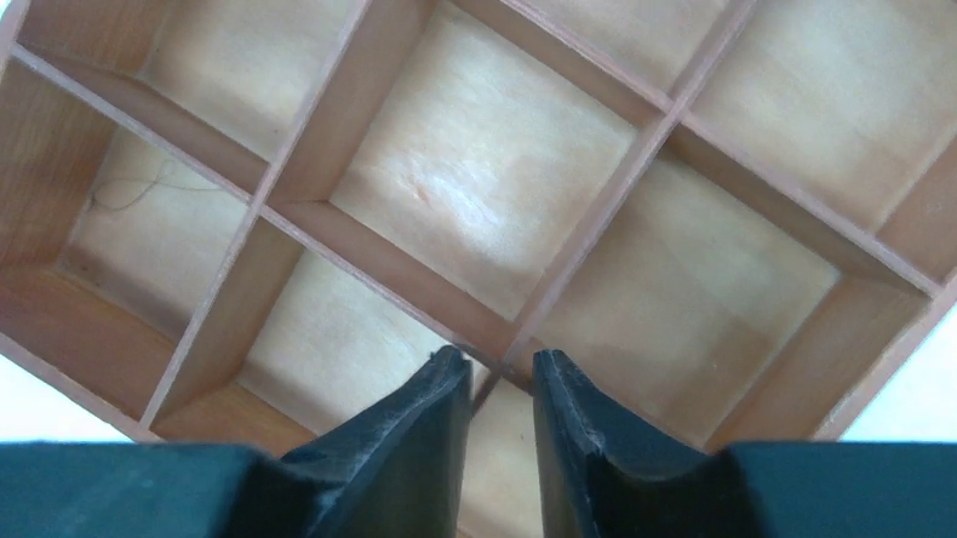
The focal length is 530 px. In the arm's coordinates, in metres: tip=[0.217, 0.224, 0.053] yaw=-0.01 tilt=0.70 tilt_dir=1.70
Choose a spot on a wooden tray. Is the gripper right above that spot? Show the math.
Wooden tray: pixel (682, 188)
Where the gripper would land: (499, 354)
Offset right in the image ≈ 0.058 m
Offset up in the image ≈ 0.047 m
Image right, in the arm's axes = (cos(yaw), sin(yaw)) = (cos(-0.01), sin(-0.01)) = (1.000, -0.010)
Image up, in the arm's axes = (-sin(yaw), cos(yaw)) = (0.010, 1.000)
Move = offset right * image right + offset up * image up = 0.058 * (1.000, -0.010) + 0.047 * (0.010, 1.000) = (0.058, 0.046) m
Goal = tip + move = (0.217, 0.224) + (0.058, 0.046) = (0.275, 0.270) m
Distance to move = sqrt(0.058^2 + 0.046^2) = 0.074 m
Lined up (within 0.02 m)? 0.074 >= 0.02, so no
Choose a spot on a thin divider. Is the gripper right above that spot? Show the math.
Thin divider: pixel (247, 273)
Where the gripper would land: (499, 354)
Offset right in the image ≈ -0.082 m
Offset up in the image ≈ 0.020 m
Image right, in the arm's axes = (cos(yaw), sin(yaw)) = (cos(-0.01), sin(-0.01)) = (1.000, -0.010)
Image up, in the arm's axes = (-sin(yaw), cos(yaw)) = (0.010, 1.000)
Move = offset right * image right + offset up * image up = -0.082 * (1.000, -0.010) + 0.020 * (0.010, 1.000) = (-0.082, 0.021) m
Goal = tip + move = (0.217, 0.224) + (-0.082, 0.021) = (0.135, 0.245) m
Distance to move = sqrt((-0.082)^2 + 0.021^2) = 0.085 m
Lined up (within 0.02 m)? 0.085 >= 0.02, so no
